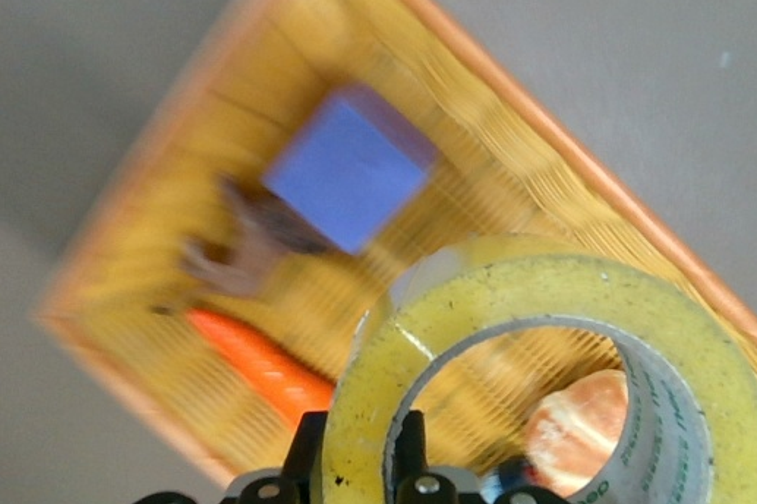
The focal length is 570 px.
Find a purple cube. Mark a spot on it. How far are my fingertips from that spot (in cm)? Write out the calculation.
Where the fingertips would meet: at (363, 440), depth ~ 16.4 cm
Purple cube: at (356, 164), depth ~ 28.2 cm
Forward = object depth - fingertip depth = 28.2 - 16.4 = 11.8 cm
Right of the fingertips ~ -1.1 cm
Down from the fingertips ~ -9.4 cm
Distance = sqrt(forward**2 + right**2 + down**2) = sqrt(11.8**2 + (-1.1)**2 + (-9.4)**2) = 15.1 cm
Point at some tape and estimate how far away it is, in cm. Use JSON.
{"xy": [684, 487], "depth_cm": 14.5}
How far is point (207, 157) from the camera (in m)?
0.32
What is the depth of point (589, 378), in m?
0.34
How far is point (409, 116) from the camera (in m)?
0.33
